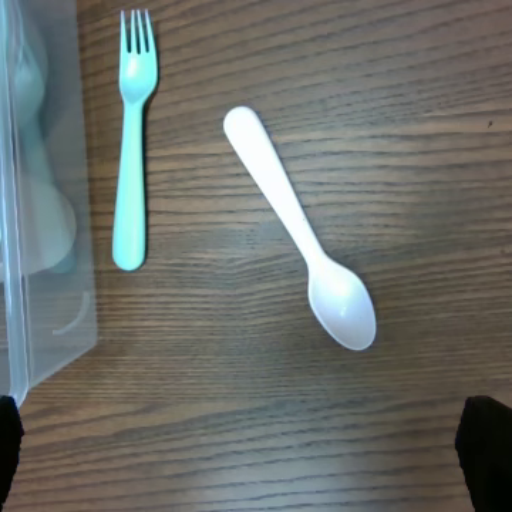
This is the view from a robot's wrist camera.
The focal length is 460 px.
Operator: Measured only along the gripper's pointing direction, how far away from the fingertips is the white spoon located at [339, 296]?
Robot: about 161 mm
Operator: State whether the white spoon appears left or right of the gripper.
Robot: right
